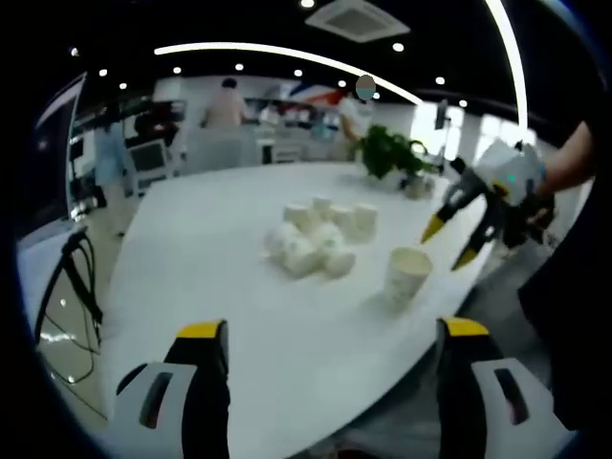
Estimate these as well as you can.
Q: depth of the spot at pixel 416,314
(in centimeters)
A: 29.4 cm.
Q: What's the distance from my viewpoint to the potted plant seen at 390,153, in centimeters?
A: 79.3 cm.
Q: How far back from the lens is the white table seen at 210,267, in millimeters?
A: 333 mm.
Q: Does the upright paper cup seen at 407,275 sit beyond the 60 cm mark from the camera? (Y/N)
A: N.
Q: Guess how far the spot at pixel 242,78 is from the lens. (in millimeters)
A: 3524 mm.
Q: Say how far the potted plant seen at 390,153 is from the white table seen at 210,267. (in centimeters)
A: 78.6 cm.
